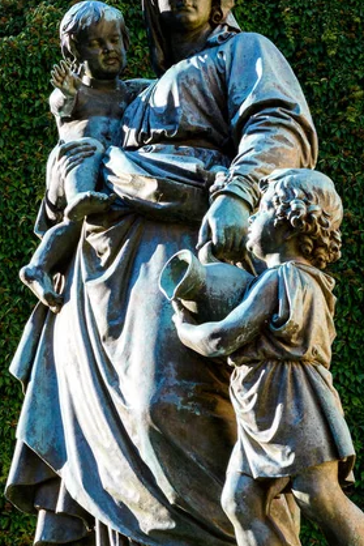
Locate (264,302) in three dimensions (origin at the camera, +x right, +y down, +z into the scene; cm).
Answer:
(23, 8, 434)

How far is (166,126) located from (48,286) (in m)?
0.66

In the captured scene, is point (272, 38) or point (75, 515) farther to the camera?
point (272, 38)

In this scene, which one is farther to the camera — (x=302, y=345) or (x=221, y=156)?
(x=221, y=156)

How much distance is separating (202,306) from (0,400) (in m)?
7.17

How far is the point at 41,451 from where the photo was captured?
4896mm

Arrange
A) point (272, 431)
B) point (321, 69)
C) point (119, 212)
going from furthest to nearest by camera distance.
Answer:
1. point (321, 69)
2. point (119, 212)
3. point (272, 431)

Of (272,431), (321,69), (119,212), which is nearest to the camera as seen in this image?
(272,431)

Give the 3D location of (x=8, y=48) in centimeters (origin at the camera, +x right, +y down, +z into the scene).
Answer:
(-143, -184, 1274)

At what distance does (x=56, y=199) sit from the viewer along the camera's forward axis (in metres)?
5.29

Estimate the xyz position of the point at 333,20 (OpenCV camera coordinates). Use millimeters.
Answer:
(1234, -2058, 12623)

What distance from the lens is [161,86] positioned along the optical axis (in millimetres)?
5238

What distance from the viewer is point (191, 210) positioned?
4912 mm

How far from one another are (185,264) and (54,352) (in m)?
0.76

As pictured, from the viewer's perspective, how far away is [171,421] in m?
4.61

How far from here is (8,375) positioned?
454 inches

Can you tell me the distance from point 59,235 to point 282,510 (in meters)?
1.25

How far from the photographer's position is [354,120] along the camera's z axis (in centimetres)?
1216

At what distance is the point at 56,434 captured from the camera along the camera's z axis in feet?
16.1

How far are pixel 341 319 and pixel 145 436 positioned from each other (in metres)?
6.98

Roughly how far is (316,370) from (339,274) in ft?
23.9

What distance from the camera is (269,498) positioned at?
14.0ft
